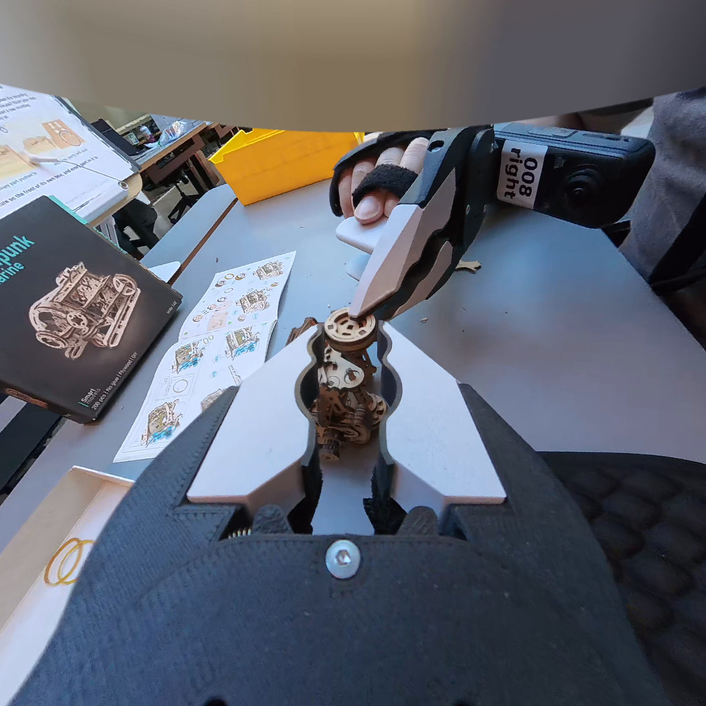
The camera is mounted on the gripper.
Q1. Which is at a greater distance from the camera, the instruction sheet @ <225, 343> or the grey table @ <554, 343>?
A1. The instruction sheet.

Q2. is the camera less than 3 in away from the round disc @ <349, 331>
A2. No.

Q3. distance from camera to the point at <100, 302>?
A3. Approximately 13.4 in.

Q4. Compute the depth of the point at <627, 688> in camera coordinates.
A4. Approximately 1.6 in.

